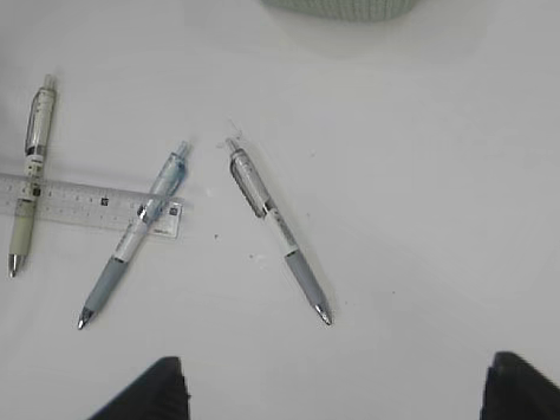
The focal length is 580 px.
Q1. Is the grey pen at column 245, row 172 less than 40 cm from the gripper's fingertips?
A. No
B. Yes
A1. B.

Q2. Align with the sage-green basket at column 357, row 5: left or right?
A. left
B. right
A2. B.

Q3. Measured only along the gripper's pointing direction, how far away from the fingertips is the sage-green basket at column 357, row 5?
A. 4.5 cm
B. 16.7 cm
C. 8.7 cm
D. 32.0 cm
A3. D.

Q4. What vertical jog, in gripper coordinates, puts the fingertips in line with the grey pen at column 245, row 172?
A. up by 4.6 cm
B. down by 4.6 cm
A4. B.

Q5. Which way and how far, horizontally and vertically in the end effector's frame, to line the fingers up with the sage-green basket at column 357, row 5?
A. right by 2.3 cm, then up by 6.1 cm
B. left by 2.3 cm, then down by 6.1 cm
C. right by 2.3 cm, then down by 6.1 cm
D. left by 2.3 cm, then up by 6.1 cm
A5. A.

